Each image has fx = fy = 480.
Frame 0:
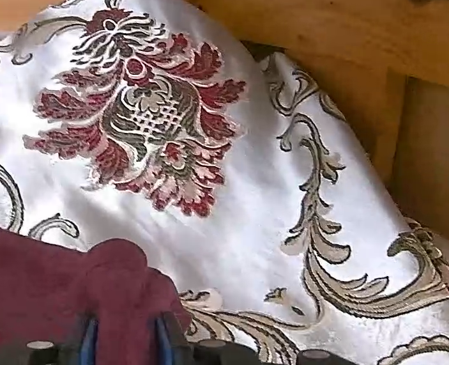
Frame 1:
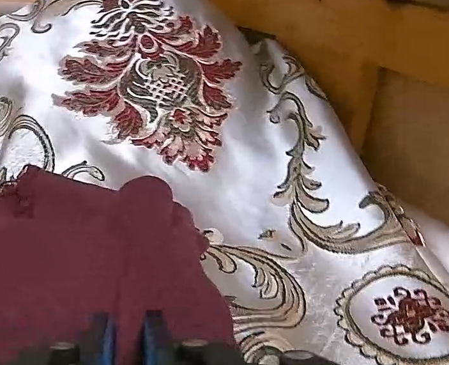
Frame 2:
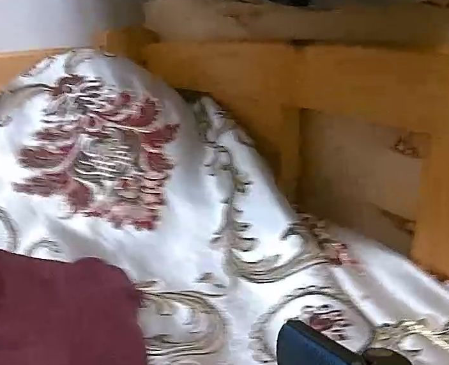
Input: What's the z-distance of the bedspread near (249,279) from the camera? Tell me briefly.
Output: The camera is 310 millimeters from the bedspread near (249,279).
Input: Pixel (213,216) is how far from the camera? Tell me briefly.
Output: That's 386 millimeters.
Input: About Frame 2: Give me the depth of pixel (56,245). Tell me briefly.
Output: Roughly 340 millimeters.
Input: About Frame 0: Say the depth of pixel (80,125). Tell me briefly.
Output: Pixel (80,125) sits about 301 millimeters away.
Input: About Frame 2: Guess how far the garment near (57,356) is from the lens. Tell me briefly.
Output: I'd estimate 230 millimeters.
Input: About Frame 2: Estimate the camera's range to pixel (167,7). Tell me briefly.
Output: About 615 millimeters from the camera.
